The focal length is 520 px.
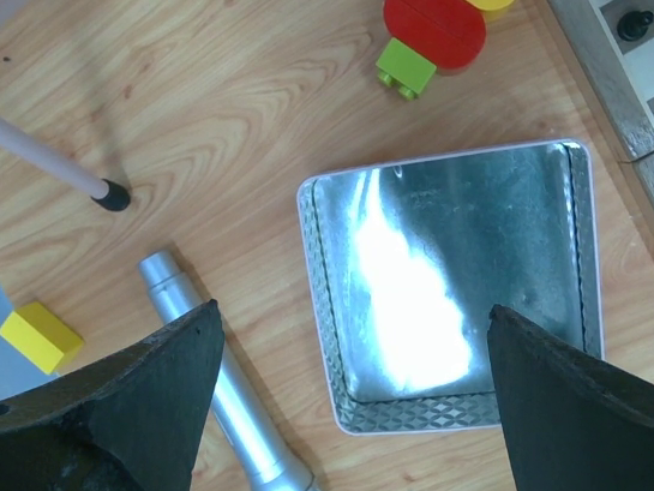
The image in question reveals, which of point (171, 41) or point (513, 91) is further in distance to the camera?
point (171, 41)

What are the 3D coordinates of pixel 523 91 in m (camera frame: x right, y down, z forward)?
(0.126, -0.098, 0.325)

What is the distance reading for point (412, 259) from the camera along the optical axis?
14.01 inches

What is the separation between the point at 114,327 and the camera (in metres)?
0.412

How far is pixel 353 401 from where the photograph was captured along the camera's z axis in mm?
378

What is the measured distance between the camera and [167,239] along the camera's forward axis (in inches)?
15.34

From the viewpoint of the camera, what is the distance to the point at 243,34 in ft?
1.156

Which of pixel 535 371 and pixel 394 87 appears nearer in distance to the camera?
pixel 535 371

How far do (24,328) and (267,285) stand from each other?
7.27 inches

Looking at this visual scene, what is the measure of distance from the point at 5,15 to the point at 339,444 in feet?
1.146

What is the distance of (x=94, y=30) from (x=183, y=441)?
0.344 metres

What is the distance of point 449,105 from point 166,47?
0.645 ft

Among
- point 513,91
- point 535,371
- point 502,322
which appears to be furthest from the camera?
point 513,91

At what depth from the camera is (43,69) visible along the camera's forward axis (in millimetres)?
382

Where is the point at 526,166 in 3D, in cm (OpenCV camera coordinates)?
(12.9, -5.1, 32.8)

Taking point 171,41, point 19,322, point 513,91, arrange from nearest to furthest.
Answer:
1. point 513,91
2. point 171,41
3. point 19,322

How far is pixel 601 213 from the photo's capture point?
329mm

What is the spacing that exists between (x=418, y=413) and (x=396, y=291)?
0.280 feet

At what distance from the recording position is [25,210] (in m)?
0.406

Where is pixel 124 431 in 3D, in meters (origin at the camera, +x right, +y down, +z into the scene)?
(-0.033, 0.031, 0.087)

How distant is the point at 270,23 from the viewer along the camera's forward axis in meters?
0.348

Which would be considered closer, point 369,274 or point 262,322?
point 369,274

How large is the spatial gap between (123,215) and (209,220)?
0.219 feet
